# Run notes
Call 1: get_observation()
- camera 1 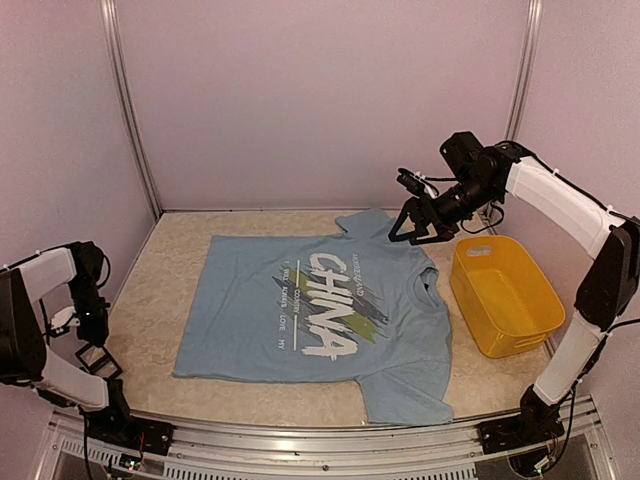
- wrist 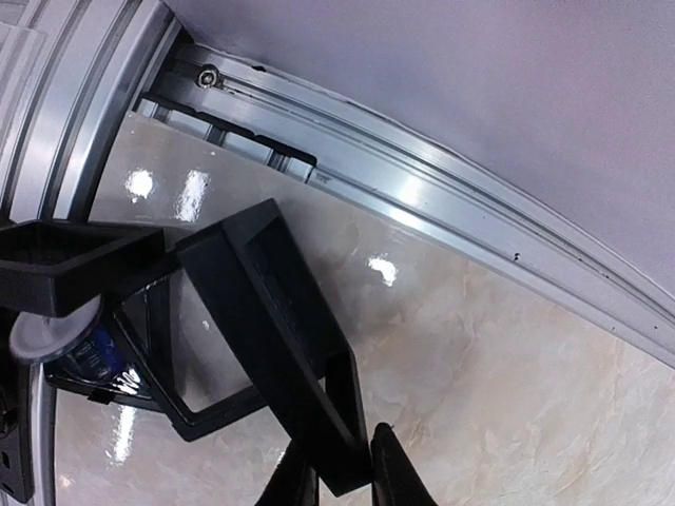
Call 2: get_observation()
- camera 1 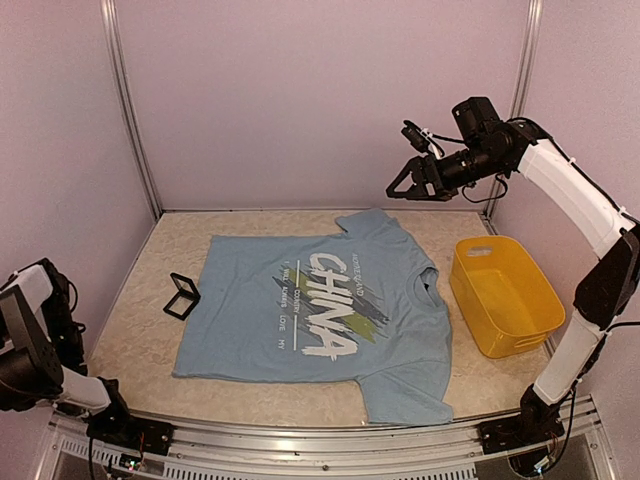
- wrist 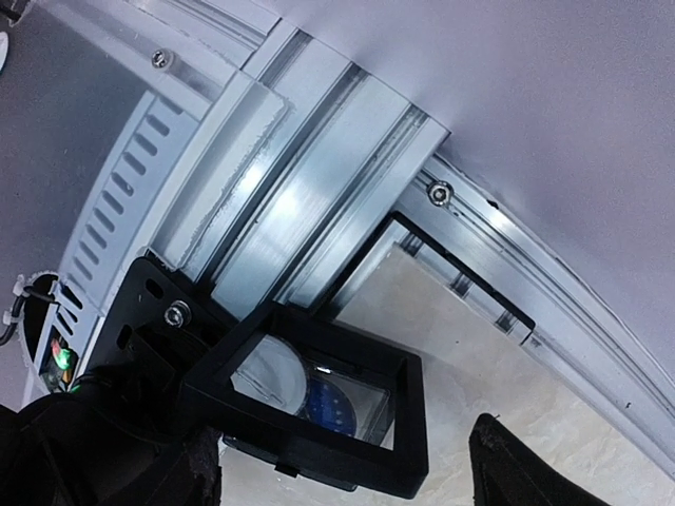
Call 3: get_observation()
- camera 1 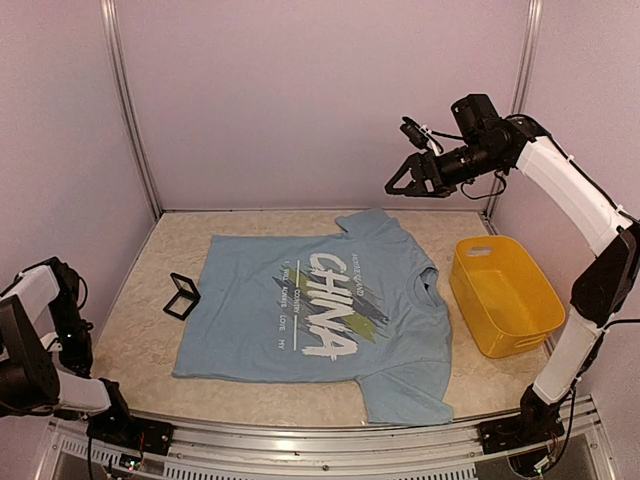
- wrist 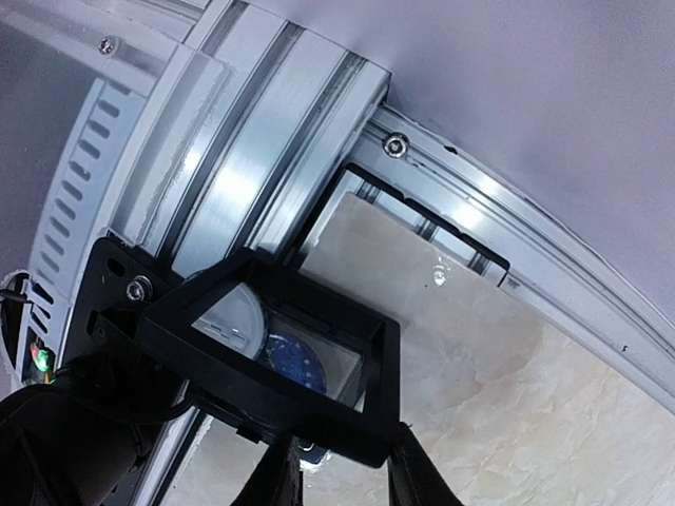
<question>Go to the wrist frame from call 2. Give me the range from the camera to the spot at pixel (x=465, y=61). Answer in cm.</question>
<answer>It's 8.8 centimetres away.</answer>
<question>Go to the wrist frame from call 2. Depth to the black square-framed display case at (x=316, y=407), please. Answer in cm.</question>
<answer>About 14.1 centimetres.</answer>
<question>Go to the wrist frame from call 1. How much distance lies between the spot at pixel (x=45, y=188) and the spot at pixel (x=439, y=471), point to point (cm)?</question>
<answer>Around 23.4 centimetres.</answer>
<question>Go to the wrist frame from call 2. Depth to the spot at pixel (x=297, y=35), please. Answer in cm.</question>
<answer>Roughly 14.3 centimetres.</answer>
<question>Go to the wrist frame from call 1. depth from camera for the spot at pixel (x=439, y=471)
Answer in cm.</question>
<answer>Depth: 16.3 centimetres.</answer>
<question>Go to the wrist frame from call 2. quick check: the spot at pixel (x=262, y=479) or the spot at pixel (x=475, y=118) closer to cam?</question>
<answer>The closer one is the spot at pixel (x=475, y=118).</answer>
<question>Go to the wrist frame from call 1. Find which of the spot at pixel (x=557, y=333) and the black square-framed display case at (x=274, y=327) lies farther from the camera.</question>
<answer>The spot at pixel (x=557, y=333) sits farther back.</answer>
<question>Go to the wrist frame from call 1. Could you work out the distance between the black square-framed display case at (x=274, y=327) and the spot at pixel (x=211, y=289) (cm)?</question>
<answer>The distance is about 1.4 centimetres.</answer>
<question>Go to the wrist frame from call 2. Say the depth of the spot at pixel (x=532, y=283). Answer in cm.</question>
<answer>About 19.0 centimetres.</answer>
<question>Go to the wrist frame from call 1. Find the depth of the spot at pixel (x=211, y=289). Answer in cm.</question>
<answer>It's about 6.6 centimetres away.</answer>
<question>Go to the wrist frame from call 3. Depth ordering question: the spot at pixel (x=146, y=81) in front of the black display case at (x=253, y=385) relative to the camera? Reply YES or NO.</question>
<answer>NO.</answer>
